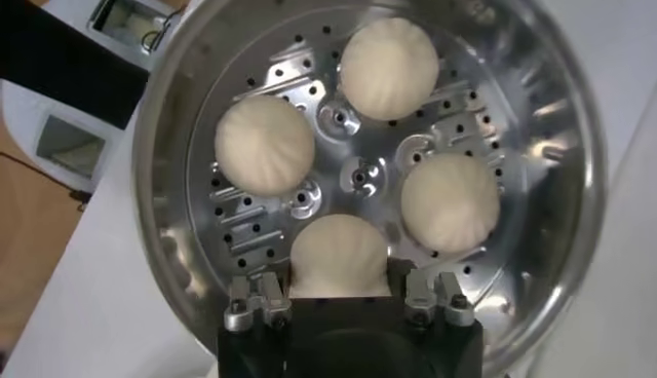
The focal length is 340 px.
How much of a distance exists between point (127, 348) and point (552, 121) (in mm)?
508

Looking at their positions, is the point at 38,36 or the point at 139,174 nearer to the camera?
the point at 139,174

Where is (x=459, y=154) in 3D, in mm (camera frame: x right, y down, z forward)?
(97, -30, 254)

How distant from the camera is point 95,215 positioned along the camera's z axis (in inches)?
16.43

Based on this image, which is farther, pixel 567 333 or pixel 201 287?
pixel 567 333

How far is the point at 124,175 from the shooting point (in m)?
0.42

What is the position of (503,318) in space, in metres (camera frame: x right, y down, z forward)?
(0.123, 0.088, 0.239)

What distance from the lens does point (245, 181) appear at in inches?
9.50

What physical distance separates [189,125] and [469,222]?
221 millimetres

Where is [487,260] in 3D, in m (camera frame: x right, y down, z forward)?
(0.129, 0.054, 0.279)

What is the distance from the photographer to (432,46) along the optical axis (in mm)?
251

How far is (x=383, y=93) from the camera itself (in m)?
0.25

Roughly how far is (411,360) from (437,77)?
0.761 feet

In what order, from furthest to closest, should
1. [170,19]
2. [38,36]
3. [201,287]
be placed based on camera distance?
[170,19]
[38,36]
[201,287]

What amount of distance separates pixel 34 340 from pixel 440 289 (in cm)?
50.0

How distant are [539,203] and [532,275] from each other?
56 mm

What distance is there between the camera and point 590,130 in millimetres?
213

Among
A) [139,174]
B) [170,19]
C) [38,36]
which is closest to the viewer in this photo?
[139,174]

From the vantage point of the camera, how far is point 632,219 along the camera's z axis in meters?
0.44

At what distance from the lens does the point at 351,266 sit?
0.23m

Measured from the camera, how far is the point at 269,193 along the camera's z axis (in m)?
0.25

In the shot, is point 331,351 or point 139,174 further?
point 139,174

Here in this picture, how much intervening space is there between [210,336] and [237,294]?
63 mm
